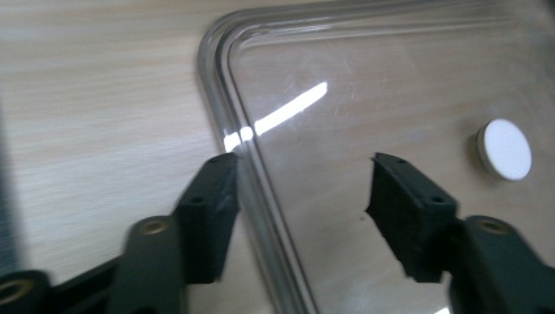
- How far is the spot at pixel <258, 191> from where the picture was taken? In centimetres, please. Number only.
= 10.9
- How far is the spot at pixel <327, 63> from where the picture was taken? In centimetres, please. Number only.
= 14.0
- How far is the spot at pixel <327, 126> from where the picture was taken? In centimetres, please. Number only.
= 13.0
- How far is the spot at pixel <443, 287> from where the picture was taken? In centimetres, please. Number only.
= 11.8
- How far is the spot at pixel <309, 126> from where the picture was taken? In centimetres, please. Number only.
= 12.6
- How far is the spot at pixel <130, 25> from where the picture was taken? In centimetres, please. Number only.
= 10.7
